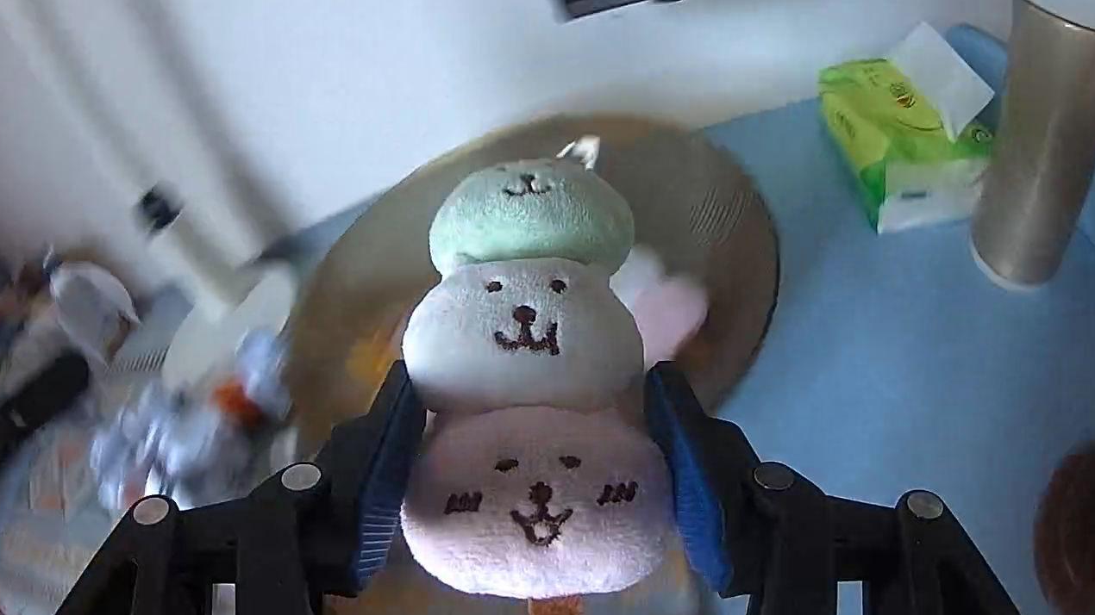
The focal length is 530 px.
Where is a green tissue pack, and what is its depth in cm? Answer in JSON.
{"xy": [914, 177], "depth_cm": 26.0}
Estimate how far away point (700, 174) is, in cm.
28.3
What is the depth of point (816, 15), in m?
0.367
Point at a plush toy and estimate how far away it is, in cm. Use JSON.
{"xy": [507, 332], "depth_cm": 10.2}
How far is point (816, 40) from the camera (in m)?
0.381
